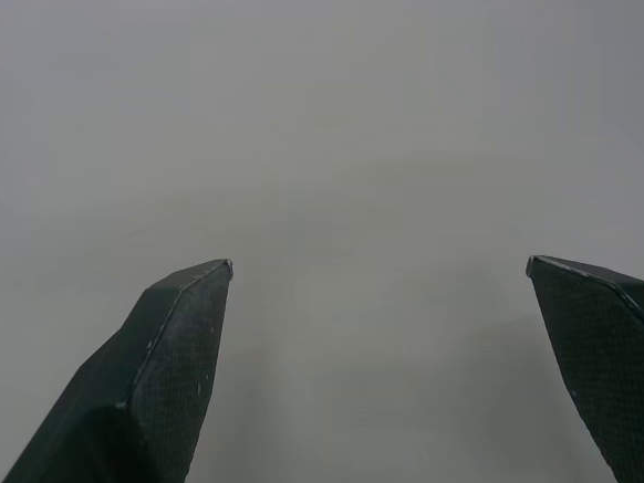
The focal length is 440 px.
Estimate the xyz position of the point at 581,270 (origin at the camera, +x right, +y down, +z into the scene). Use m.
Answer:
(0.050, 0.006, 0.082)

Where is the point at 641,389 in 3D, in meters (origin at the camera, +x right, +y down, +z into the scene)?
(0.048, 0.022, 0.064)

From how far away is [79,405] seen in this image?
0.185 feet

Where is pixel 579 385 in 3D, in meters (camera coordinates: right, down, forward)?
(0.049, 0.027, 0.081)

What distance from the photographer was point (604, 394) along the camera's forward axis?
0.07 meters

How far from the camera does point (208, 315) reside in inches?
3.36

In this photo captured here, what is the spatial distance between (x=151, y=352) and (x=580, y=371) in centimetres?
7.6

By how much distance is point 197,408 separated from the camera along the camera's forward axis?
7.6cm

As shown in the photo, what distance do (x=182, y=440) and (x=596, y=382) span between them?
2.79 inches

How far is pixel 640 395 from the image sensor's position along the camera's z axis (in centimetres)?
6.4

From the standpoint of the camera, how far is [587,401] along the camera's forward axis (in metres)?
0.08

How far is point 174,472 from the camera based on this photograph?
0.07 metres

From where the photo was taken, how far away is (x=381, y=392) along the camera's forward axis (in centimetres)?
10.6

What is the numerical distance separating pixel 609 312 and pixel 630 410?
0.051 feet

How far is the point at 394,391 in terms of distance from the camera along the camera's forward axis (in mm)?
106
